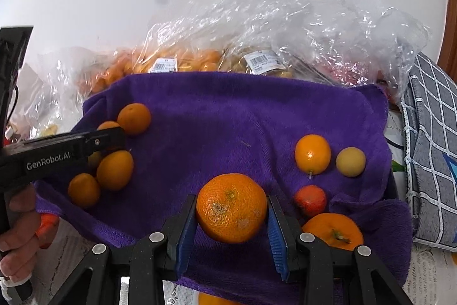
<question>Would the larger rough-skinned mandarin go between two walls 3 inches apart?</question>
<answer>yep</answer>
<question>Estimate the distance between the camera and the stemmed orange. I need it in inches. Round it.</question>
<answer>about 3 inches</answer>
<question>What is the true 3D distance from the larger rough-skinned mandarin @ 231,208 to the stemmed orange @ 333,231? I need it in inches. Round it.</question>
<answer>about 2 inches</answer>
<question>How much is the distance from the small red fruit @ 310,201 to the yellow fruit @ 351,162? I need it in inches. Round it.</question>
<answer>about 2 inches</answer>
